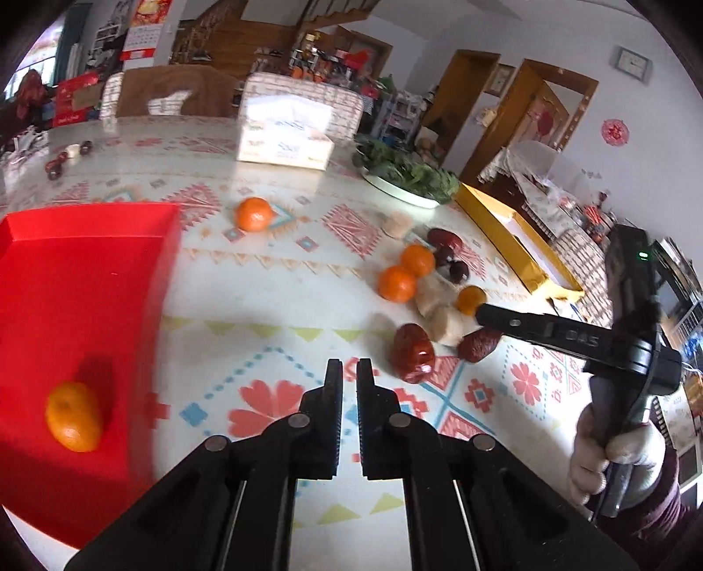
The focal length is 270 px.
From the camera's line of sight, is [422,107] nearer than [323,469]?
No

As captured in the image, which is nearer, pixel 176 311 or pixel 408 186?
pixel 176 311

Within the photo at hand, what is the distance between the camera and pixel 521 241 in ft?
1.90

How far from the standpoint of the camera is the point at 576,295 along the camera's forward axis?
1.365 ft

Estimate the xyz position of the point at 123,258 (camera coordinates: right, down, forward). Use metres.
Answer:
(-0.181, -0.030, 0.158)

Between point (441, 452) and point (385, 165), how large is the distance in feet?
1.40

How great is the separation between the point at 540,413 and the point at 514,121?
3.12m

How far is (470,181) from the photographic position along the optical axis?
2.51 meters

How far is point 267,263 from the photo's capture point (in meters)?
0.22

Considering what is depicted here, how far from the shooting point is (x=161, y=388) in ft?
0.39

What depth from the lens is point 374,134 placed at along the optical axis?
3.52 m

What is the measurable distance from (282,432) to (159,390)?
0.327 feet

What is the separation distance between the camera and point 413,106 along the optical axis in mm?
3109

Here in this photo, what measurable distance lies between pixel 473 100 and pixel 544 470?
11.767ft

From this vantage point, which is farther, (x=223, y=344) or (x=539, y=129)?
(x=539, y=129)

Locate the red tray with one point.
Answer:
(88, 281)

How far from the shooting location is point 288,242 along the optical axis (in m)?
0.25

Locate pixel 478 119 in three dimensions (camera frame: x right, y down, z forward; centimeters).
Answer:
(137.9, -190.6, 221.7)
